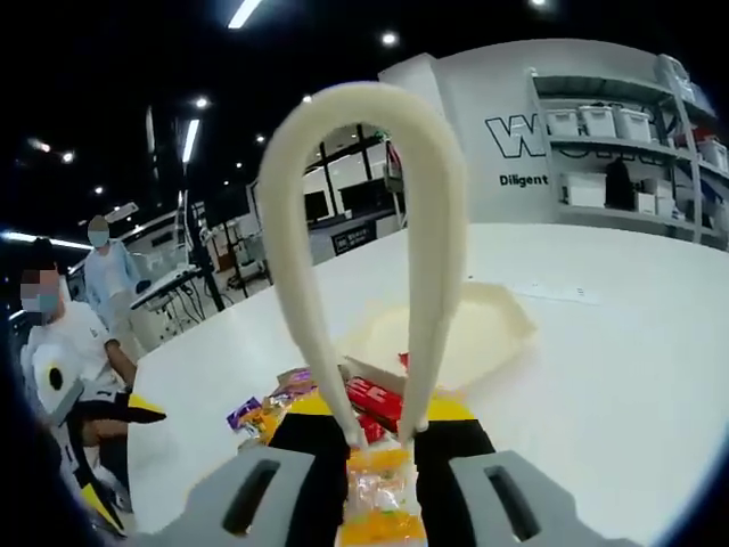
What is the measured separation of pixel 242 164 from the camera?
358.8cm

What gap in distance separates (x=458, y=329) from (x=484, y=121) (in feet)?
8.653

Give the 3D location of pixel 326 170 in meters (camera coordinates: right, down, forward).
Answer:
(-0.932, -2.037, 3.914)

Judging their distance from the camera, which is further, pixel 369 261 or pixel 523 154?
pixel 523 154

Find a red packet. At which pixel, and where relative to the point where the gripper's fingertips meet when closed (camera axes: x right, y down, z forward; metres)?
(374, 401), offset (-0.015, 0.045, 0.059)

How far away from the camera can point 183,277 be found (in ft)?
1.852

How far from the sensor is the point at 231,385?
9.80 inches

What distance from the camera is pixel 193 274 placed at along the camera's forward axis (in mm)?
606

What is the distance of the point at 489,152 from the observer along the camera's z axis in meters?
2.074

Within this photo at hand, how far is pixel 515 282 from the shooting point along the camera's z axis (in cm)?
36.8

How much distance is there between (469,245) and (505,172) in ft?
6.851

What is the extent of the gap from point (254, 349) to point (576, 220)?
2245 mm

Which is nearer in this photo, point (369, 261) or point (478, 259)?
point (478, 259)

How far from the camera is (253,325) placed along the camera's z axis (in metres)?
0.415

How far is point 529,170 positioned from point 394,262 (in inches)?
89.28

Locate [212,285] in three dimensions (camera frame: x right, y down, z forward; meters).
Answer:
(-0.638, 0.008, 0.766)

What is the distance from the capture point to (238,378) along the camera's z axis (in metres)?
0.263

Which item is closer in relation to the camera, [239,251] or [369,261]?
[369,261]
